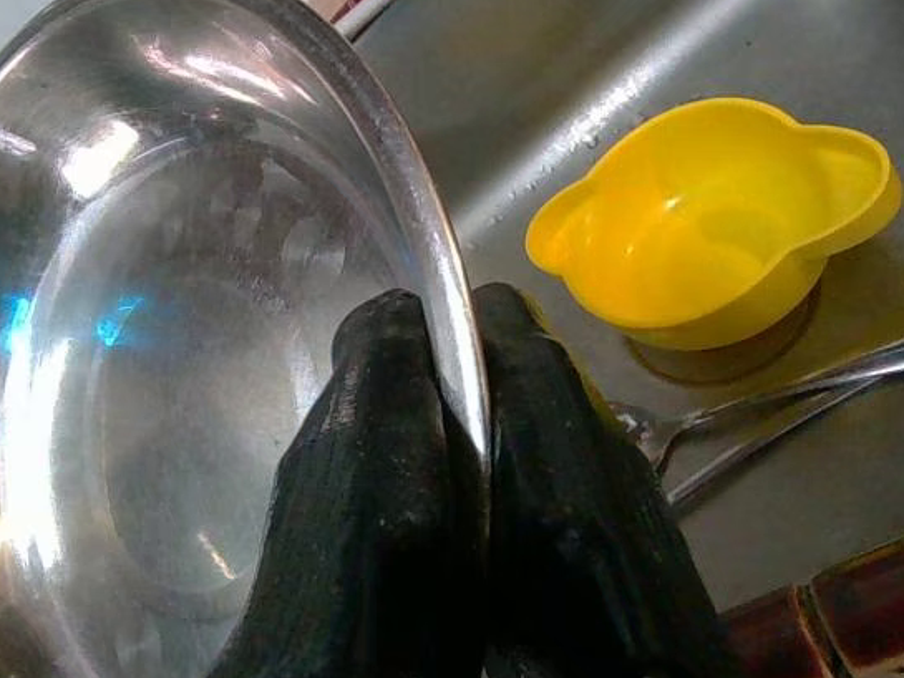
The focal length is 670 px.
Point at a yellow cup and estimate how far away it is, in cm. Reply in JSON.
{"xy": [705, 236], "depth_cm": 29.6}
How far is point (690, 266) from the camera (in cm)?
29.6
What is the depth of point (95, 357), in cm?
18.2
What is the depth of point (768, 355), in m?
0.268
